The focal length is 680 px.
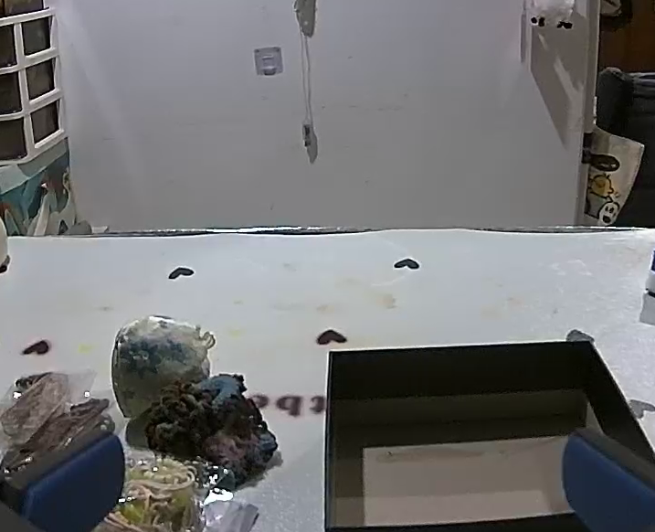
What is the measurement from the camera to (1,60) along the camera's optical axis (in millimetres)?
1186

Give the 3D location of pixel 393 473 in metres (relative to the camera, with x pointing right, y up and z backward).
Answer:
(0.046, -0.147, -0.466)

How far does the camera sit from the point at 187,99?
1432mm

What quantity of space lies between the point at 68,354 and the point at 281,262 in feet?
0.910

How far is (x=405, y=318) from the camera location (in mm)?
674

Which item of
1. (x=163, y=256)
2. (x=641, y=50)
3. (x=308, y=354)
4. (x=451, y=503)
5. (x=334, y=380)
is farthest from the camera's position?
(x=641, y=50)

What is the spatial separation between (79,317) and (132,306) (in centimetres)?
6.1

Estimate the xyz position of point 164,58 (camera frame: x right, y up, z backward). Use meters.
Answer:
(-0.353, 0.447, -1.396)

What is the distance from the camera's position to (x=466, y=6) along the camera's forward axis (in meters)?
1.302

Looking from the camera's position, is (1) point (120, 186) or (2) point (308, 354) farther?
(1) point (120, 186)

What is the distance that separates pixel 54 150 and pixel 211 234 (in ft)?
2.380

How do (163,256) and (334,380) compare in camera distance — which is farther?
(163,256)

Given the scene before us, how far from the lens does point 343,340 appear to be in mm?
641

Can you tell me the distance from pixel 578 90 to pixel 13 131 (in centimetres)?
118.3

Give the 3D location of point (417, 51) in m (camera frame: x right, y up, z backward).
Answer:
(0.186, 0.444, -1.352)

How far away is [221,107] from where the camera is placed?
1.436 meters

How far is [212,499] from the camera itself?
17.74 inches

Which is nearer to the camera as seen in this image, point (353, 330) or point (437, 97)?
point (353, 330)

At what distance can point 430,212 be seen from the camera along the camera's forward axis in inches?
58.79

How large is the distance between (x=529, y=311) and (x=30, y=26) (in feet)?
3.712

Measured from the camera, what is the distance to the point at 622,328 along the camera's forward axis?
24.74 inches

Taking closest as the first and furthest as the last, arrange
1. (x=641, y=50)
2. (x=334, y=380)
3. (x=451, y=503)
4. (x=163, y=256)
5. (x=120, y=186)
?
(x=451, y=503), (x=334, y=380), (x=163, y=256), (x=120, y=186), (x=641, y=50)

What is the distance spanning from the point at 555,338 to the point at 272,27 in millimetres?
984
